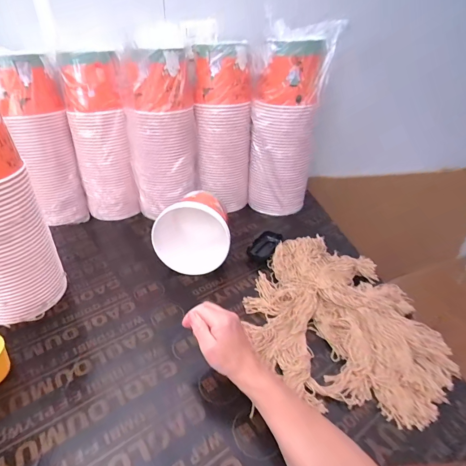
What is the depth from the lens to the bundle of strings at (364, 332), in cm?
54.7
